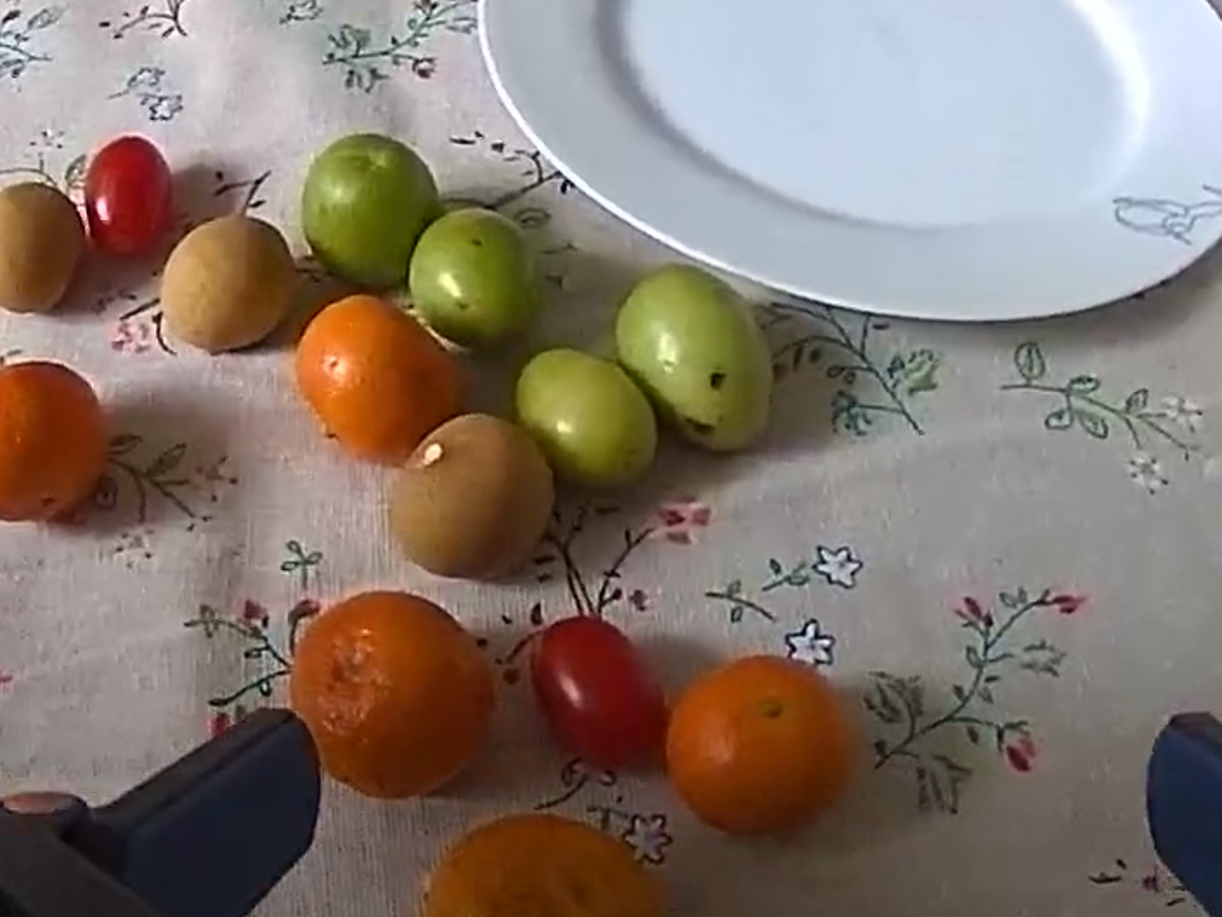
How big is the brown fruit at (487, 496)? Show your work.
Physical size ≈ 2.9 cm
Endpoints: (389, 496), (553, 496)
Apparent size = 553 - 389 = 164 px
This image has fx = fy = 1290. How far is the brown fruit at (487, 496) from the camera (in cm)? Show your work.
Depth = focal length * physical size / apparent size = 1290 * 2.9 / 164 = 22.8 cm
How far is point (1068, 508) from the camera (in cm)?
25.6
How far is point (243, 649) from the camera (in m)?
0.218
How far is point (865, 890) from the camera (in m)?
0.205
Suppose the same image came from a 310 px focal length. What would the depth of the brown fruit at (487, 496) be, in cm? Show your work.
Depth = focal length * physical size / apparent size = 310 * 2.9 / 164 = 5.5 cm
